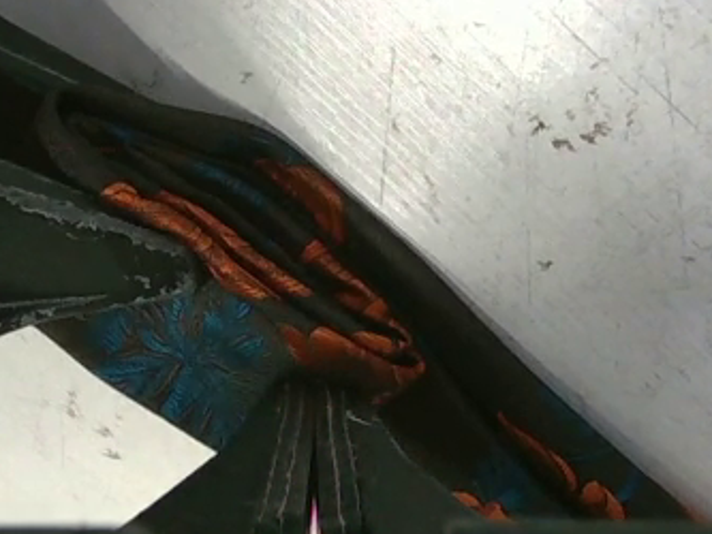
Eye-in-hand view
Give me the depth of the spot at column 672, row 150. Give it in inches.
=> about 4.6 in
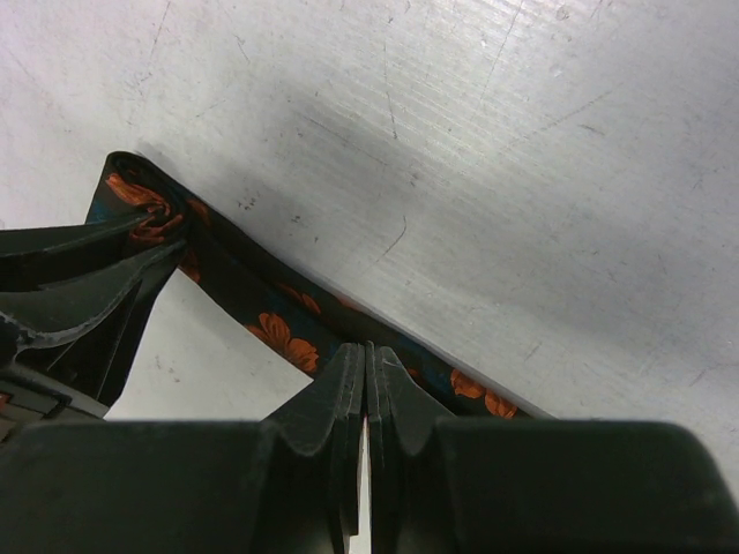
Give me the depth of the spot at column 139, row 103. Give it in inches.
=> about 8.2 in
